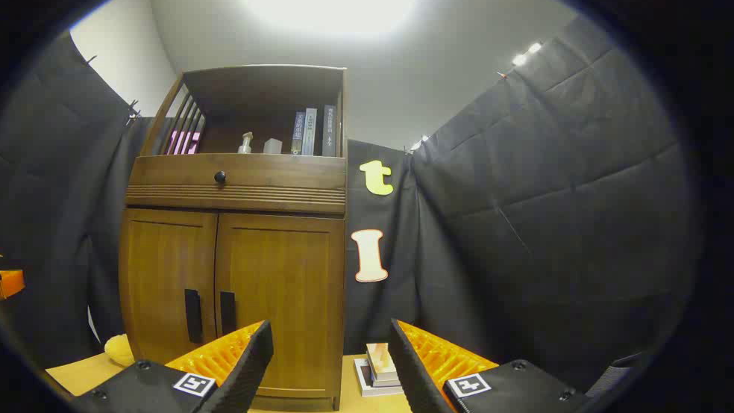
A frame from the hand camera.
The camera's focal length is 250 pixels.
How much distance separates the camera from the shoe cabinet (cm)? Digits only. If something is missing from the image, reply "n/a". 41.3
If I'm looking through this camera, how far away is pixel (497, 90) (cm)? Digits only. 85.3
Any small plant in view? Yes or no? no
